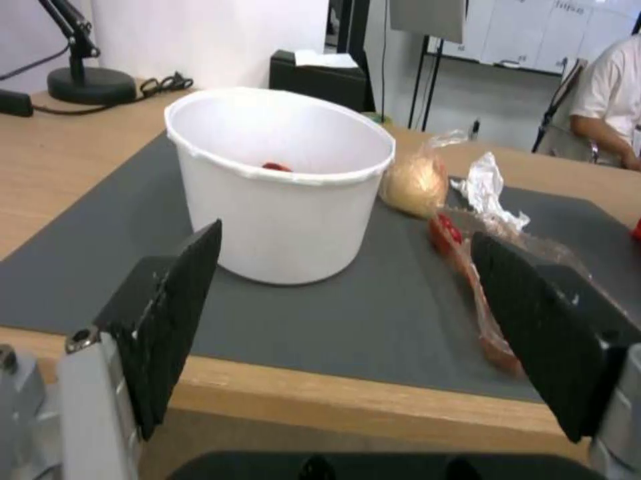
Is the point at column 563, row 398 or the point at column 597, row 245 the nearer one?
point at column 563, row 398
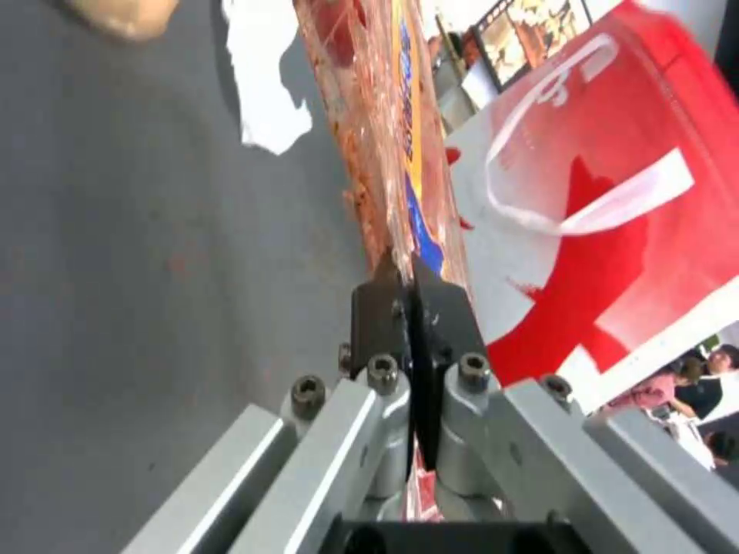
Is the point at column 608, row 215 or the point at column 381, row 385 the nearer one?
point at column 381, row 385
